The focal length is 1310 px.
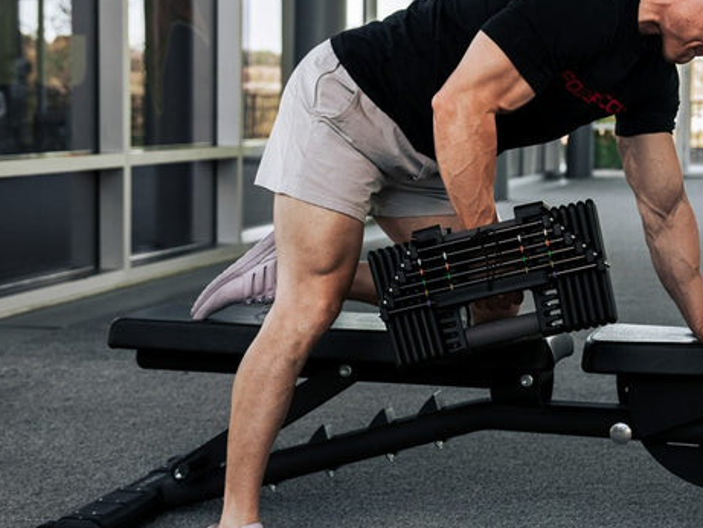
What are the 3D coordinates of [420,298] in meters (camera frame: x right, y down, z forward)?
(0.11, 0.05, 2.09)

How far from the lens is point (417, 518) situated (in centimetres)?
259

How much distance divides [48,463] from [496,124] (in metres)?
1.42

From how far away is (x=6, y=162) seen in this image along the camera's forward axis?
16.1 ft

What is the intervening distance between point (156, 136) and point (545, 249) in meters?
4.51

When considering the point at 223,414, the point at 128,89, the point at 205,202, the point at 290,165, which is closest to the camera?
the point at 290,165

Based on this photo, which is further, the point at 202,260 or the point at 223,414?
the point at 202,260

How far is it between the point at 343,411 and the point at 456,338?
1490 millimetres

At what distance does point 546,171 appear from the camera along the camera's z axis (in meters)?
14.5

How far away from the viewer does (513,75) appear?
6.38 ft

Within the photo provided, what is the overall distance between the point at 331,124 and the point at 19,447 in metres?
1.33

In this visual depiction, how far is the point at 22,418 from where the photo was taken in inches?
132

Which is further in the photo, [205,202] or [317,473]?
[205,202]

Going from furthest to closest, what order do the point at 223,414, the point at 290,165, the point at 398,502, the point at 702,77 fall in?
the point at 702,77 → the point at 223,414 → the point at 398,502 → the point at 290,165

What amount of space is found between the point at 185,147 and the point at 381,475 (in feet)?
12.6

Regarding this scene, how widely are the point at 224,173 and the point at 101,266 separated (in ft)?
3.97

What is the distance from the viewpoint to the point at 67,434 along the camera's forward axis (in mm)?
3210

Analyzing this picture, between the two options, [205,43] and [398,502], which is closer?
[398,502]

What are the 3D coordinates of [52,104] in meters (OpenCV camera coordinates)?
(-1.25, -0.67, 5.43)

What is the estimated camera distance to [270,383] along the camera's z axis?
2169 millimetres

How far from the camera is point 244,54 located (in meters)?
7.32

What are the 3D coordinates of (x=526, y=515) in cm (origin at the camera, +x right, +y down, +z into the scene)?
(35, 50, 262)

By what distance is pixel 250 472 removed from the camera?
2.17 metres
